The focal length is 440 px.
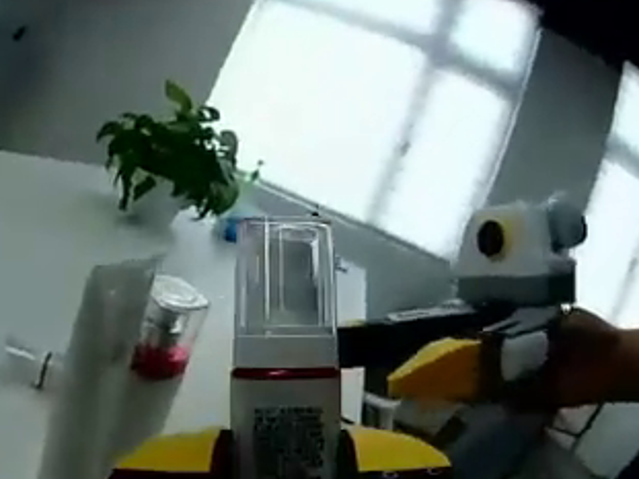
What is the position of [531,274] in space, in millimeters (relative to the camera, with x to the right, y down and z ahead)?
(128, 21, 240)

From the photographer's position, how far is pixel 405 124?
8.225ft

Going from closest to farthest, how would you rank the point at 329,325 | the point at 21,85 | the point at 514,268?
1. the point at 329,325
2. the point at 514,268
3. the point at 21,85

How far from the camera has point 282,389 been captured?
0.10m

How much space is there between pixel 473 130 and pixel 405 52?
630mm

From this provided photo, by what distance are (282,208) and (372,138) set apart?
2.241 ft

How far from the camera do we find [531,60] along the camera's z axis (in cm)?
236.1

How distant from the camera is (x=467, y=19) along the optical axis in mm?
2422

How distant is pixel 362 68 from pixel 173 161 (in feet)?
6.11

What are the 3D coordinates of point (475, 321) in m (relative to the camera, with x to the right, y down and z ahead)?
(0.100, 0.051, 0.259)

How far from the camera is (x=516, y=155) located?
240.5 cm

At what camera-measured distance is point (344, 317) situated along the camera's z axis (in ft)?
3.33

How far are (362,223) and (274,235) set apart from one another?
2.45 m

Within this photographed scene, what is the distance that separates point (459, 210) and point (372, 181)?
1.802 ft

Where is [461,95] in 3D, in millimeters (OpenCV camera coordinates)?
(887, -865, 2464)

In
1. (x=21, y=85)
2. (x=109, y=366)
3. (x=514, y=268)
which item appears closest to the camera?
(x=109, y=366)

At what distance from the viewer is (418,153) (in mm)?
2512

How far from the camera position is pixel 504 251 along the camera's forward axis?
0.839ft

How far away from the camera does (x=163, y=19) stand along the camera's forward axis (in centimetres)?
251.6

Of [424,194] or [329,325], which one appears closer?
[329,325]

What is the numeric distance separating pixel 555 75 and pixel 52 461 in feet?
9.76

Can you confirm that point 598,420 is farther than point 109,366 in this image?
Yes

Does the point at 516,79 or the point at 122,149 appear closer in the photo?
the point at 122,149
